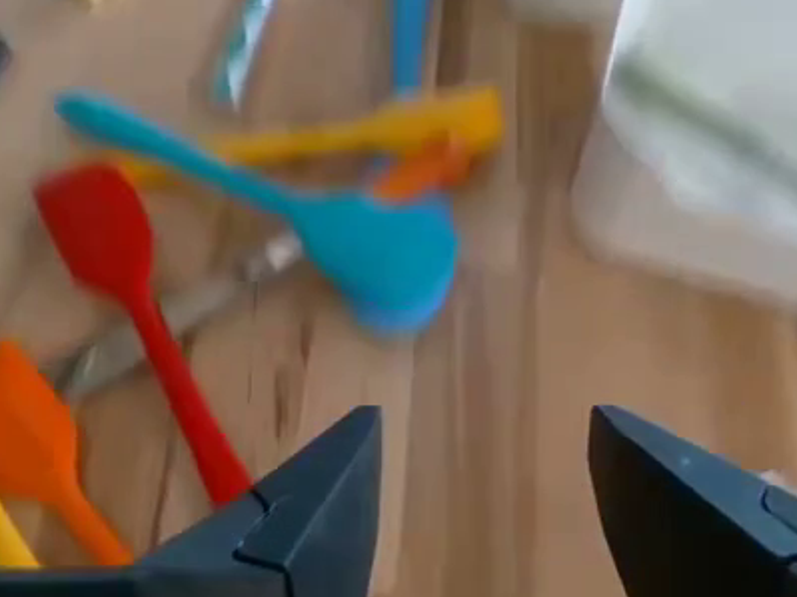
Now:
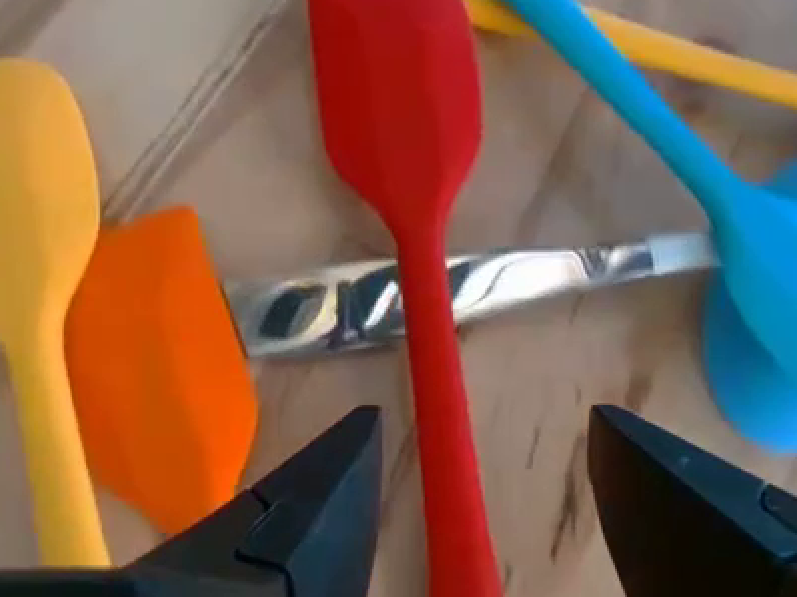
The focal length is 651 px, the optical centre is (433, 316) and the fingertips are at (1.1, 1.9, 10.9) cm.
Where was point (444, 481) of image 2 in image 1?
[196, 434]
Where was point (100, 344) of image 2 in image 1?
out of view
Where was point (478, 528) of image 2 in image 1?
[224, 449]
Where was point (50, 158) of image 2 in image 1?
out of view
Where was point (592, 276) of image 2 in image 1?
[244, 282]
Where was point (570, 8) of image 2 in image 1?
[191, 152]
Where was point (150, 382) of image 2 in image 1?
[13, 433]
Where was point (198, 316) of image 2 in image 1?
[28, 392]
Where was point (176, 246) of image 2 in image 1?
[5, 359]
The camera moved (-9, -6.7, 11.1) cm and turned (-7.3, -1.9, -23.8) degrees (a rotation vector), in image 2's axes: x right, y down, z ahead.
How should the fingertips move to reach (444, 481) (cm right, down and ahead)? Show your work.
In image 1: (196, 434)
Lens distortion: small
With the camera's turn undone = (196, 434) rotated by (7.3, 1.9, 23.8) degrees = (211, 252)
Shift in x = 211 - 444 = -233 px
Pixels from centre = 211 - 433 = -222 px
Depth = (focal length * move right - pixels from centre * move ahead) / shift = (651 * (-9) - (-222) * 11.1) / (-233) = (-5859 - (-2464.2)) / (-233) = -3394.8 / (-233) = 14.6 cm
Right of the camera = (x - centre x) * depth / focal length = (444 - 433) * 14.6 / 651 = 0.2 cm
Down from the camera = (y - centre y) * depth / focal length = (481 - 316) * 14.6 / 651 = 3.7 cm
From the fingertips = (right, down, depth) - fingertips = (0.2, 3.7, 14.6) - (1.1, 1.9, 10.9) = (-0.9, 1.8, 3.7) cm
Would closing now pinch that exact spot? no
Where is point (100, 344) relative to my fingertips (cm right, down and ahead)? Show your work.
In image 1: out of view, so can't triangulate
Depth by eye ≈ 13.7 cm
Right of the camera = (x - centre x) * depth / focal length = (100 - 433) * 13.7 / 651 = -7.0 cm
Down from the camera = (y - centre y) * depth / focal length = (344 - 316) * 13.7 / 651 = 0.6 cm
From the fingertips = (right, down, depth) - fingertips = (-7.0, 0.6, 13.7) - (1.1, 1.9, 10.9) = (-8.1, -1.3, 2.8) cm
Would closing now pinch that exact spot? no
